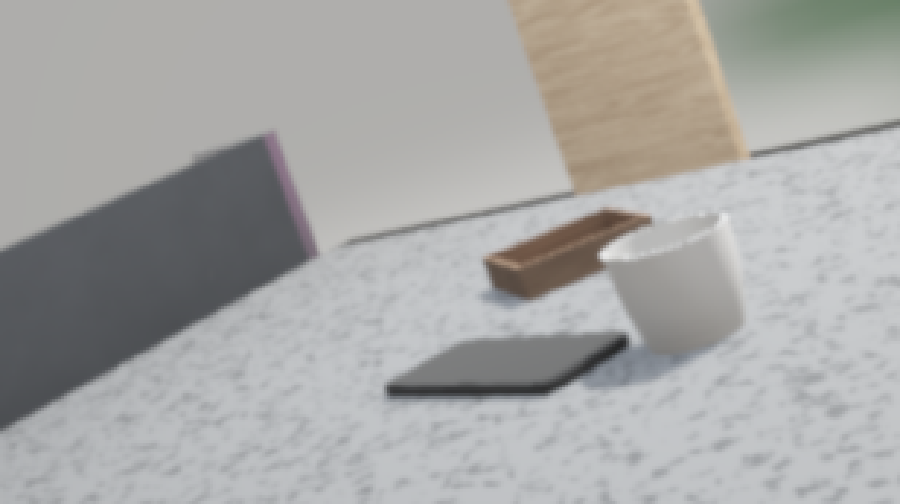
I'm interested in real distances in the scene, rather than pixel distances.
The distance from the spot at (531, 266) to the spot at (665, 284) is 0.262 meters.
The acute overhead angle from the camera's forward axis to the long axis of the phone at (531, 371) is 38 degrees.
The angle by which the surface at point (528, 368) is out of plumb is 89 degrees.
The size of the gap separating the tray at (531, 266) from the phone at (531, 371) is 0.090 meters.
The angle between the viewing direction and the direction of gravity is 80 degrees.
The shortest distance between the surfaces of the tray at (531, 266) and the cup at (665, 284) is 0.198 meters.
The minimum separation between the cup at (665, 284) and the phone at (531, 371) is 0.012 meters.
